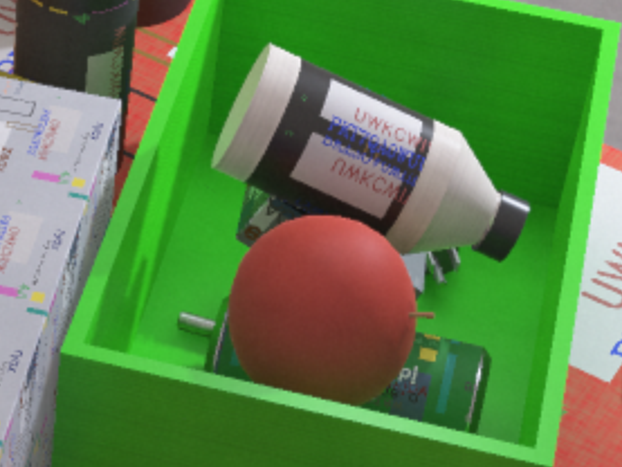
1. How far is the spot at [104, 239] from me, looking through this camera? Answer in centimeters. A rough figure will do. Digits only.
103
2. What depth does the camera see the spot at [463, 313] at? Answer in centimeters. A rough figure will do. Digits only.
120
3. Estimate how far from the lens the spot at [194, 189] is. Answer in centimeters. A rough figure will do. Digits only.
124
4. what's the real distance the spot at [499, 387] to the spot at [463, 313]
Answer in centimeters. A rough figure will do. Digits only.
5
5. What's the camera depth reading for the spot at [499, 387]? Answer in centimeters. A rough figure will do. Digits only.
116
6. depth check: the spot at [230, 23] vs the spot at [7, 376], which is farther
spot at [230, 23]
